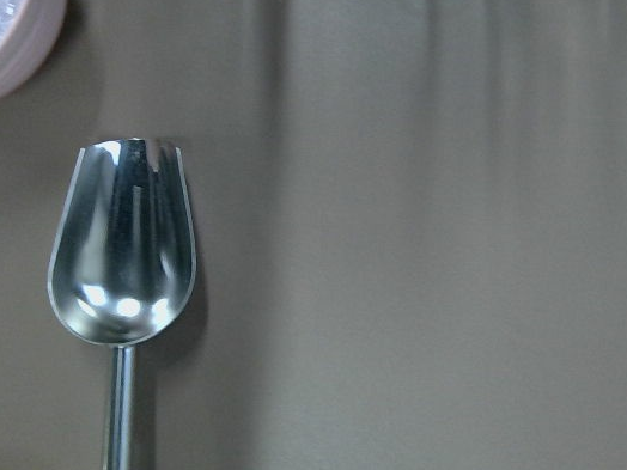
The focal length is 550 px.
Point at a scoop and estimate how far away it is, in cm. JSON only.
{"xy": [123, 257], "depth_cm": 37.5}
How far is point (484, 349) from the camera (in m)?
0.388
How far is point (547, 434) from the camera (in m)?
0.383
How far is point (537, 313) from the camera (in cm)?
38.7
